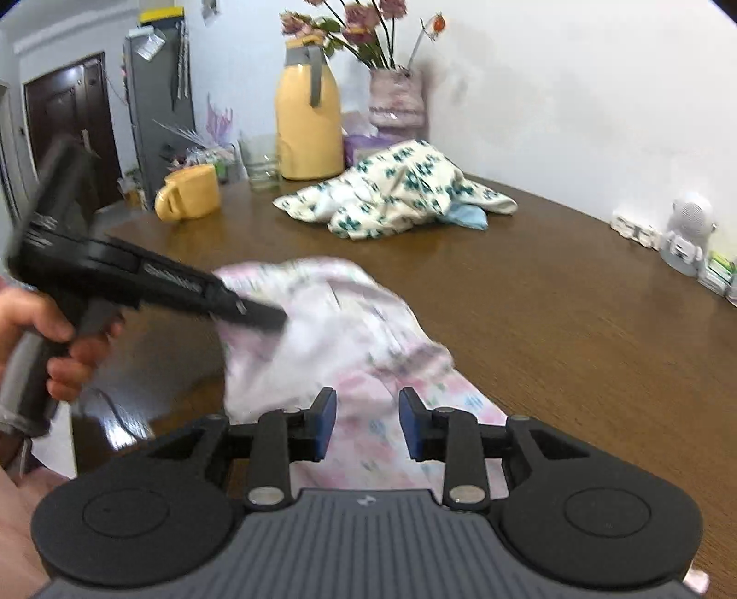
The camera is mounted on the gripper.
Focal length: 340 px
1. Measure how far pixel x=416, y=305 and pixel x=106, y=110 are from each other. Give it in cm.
471.7 centimetres
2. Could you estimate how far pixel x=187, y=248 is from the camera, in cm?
44.7 centimetres
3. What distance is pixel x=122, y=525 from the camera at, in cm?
3.8 centimetres
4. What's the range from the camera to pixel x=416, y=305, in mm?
322 millimetres
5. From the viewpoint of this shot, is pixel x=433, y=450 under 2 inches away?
No
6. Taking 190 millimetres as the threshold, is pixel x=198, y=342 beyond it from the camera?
Yes
